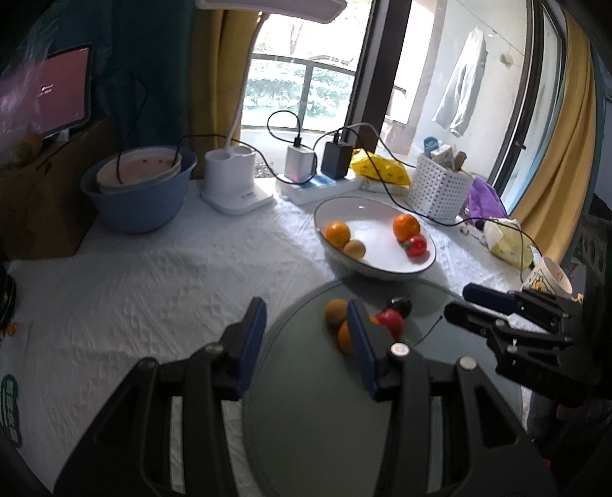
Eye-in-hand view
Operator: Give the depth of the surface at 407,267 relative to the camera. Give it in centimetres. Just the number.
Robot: 28.8
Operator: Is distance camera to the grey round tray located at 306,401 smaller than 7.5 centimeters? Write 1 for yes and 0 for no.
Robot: 0
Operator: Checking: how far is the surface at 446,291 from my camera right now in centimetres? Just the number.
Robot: 26.9
